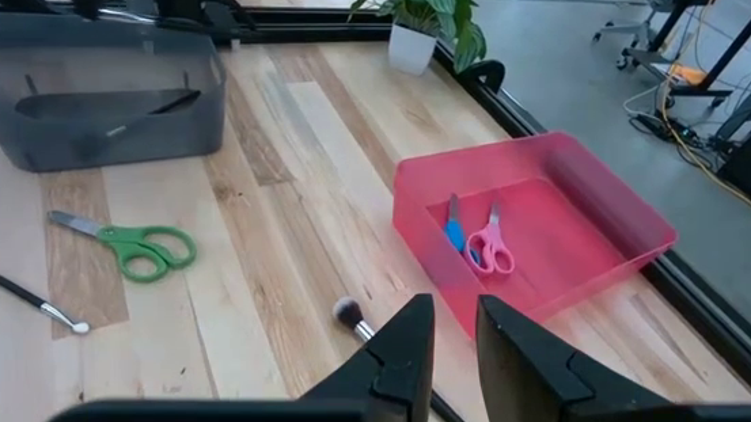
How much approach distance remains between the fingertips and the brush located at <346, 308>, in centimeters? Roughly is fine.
Around 22 cm
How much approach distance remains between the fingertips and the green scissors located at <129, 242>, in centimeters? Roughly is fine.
Around 25 cm
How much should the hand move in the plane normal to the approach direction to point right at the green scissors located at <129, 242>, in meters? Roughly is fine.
Left: 0.25 m; down: 0.08 m
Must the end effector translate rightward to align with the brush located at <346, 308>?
No
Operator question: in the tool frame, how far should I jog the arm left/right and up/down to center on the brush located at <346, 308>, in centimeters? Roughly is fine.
Left: 7 cm; down: 13 cm
